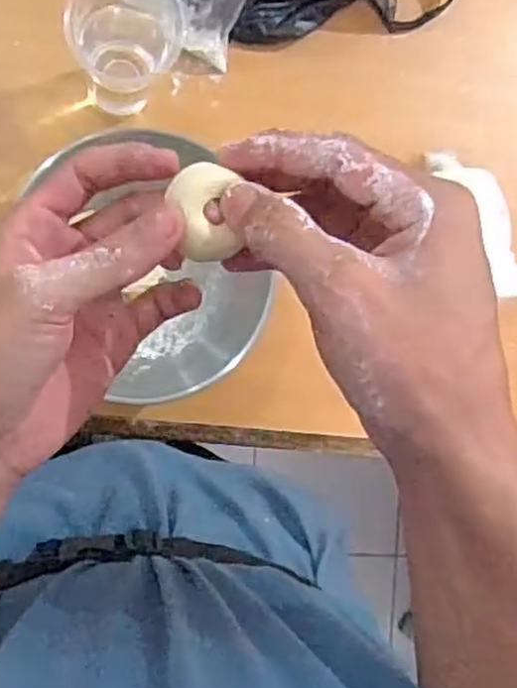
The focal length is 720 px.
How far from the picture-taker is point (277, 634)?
32.6 cm

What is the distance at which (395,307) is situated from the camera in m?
0.241

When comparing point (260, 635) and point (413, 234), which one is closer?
point (413, 234)

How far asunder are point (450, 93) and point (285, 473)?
46.2 cm

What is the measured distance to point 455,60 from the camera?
790mm

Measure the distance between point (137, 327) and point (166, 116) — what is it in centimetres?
39.8

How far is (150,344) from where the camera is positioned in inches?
25.67

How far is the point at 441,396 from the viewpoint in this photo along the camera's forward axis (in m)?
0.243

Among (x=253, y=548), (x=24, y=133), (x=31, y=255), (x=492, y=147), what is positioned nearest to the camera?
(x=31, y=255)

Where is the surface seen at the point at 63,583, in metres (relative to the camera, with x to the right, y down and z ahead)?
(-0.102, 0.124, 0.370)

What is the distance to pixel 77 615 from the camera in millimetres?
336

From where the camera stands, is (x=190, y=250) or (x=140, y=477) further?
(x=140, y=477)

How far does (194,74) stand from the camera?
2.190ft

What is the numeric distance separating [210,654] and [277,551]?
168 mm

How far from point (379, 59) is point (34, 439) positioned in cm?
64.3

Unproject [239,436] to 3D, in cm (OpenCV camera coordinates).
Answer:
(-1.9, 8.6, 67.8)

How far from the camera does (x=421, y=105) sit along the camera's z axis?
80.4cm

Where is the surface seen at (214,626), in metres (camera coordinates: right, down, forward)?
(-0.020, 0.125, 0.325)

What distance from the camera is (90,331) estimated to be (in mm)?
318

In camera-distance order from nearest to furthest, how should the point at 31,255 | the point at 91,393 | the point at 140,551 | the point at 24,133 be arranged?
the point at 31,255 → the point at 91,393 → the point at 140,551 → the point at 24,133

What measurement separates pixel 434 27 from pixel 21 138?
1.472ft

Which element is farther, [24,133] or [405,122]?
[405,122]

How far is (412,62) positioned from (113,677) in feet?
2.297
